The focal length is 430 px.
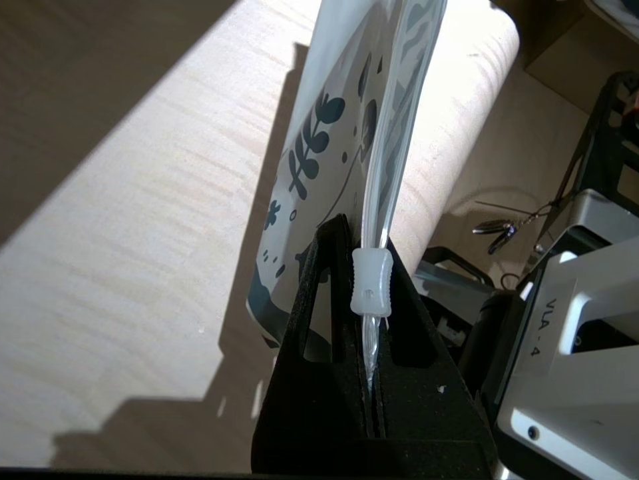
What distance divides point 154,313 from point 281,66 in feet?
0.60

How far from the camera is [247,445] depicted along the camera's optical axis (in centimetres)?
22.1

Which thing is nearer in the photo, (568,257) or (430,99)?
(430,99)

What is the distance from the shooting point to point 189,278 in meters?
0.24

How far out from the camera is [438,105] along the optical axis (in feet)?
1.08

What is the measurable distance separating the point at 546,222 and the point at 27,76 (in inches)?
20.14

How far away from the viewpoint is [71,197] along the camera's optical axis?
23.1 cm

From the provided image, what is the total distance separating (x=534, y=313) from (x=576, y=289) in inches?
1.96

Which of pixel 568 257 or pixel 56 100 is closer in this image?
pixel 56 100

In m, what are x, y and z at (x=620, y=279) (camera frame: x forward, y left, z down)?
(0.352, -0.243, 0.032)

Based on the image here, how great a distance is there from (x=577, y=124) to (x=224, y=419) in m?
1.67

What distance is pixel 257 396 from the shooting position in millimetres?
229

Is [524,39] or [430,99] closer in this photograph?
[430,99]

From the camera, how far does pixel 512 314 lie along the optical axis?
0.45m

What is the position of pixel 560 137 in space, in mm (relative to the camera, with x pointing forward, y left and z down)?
(1466, -807, -342)

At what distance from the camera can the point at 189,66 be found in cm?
27.7

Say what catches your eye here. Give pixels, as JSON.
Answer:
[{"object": "bag", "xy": [318, 153]}]

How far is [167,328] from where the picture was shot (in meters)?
0.23
